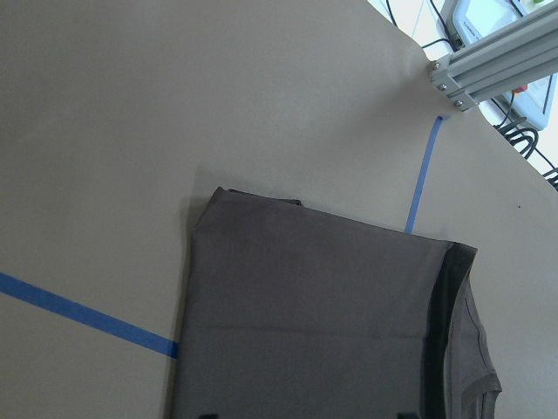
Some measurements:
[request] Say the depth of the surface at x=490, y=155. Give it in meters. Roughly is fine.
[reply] Its depth is about 0.53 m.
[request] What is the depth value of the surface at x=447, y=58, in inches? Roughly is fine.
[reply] 18 in, roughly.
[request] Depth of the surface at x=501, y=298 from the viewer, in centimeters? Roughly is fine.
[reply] Depth: 50 cm.
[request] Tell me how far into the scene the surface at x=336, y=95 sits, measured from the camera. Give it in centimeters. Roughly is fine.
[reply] Approximately 40 cm.
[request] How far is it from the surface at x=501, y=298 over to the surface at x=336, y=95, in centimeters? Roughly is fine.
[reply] ~32 cm
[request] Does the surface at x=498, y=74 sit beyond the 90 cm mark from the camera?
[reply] no
